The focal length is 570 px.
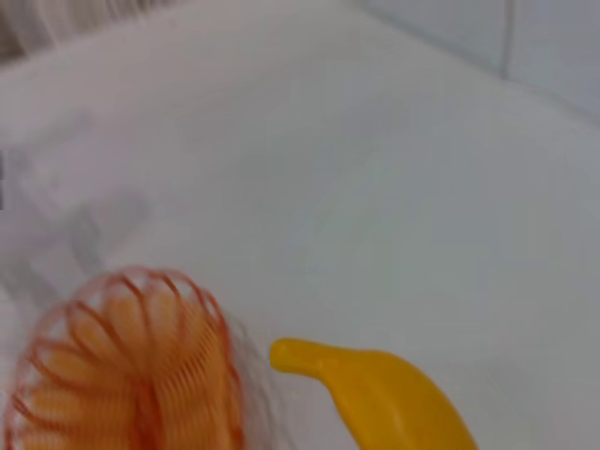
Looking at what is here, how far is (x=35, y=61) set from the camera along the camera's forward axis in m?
0.729

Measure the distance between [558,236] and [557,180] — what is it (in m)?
0.060

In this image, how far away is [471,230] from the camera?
40.6 cm

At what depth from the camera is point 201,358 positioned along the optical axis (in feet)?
1.133

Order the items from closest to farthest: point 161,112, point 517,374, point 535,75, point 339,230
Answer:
point 517,374 → point 339,230 → point 535,75 → point 161,112

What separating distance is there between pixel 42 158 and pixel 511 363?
46.4 centimetres

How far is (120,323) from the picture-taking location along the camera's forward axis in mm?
368

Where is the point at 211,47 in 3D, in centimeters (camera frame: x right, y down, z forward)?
(-11.3, -21.3, 68.1)

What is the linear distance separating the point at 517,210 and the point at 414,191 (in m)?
0.077

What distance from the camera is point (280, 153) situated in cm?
50.9

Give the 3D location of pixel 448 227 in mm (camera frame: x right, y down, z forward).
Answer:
(103, 1, 411)

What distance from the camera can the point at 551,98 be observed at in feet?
1.655

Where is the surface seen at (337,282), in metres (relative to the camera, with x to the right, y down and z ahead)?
(0.021, 0.039, 0.391)

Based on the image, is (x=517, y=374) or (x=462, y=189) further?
(x=462, y=189)

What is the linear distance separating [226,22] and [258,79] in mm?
163

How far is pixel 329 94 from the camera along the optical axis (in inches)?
22.33

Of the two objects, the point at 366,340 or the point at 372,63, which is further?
the point at 372,63

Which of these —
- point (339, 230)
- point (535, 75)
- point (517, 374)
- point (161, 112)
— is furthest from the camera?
point (161, 112)

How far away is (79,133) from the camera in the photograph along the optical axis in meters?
0.583

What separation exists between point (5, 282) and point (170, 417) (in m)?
0.202

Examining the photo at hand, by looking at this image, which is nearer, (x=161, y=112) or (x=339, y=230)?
(x=339, y=230)

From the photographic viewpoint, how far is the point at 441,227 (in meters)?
0.413

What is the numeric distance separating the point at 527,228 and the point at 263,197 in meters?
0.203
